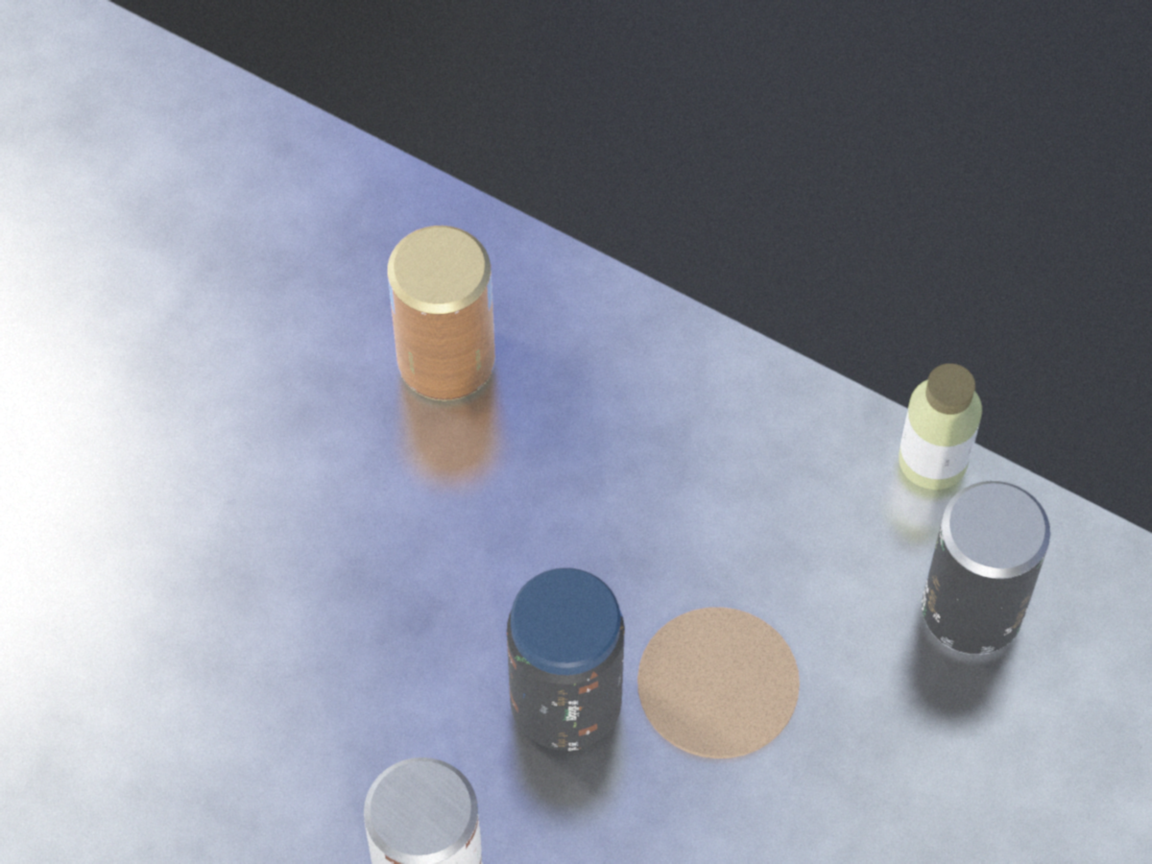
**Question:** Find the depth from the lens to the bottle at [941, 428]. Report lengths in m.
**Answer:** 1.81 metres

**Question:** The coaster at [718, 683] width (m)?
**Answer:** 0.10 metres

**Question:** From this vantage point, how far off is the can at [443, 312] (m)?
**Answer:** 1.80 metres

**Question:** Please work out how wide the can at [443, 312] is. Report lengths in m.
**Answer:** 0.06 metres

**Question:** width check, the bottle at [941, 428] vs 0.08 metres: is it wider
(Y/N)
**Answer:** N

